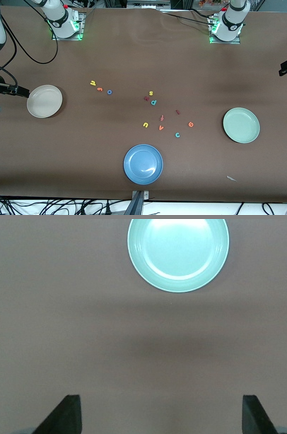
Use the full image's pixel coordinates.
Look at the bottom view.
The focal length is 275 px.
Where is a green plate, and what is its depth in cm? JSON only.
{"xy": [179, 241], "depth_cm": 54.8}
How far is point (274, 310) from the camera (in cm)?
58.3
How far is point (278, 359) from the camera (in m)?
0.604
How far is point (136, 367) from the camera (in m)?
0.603
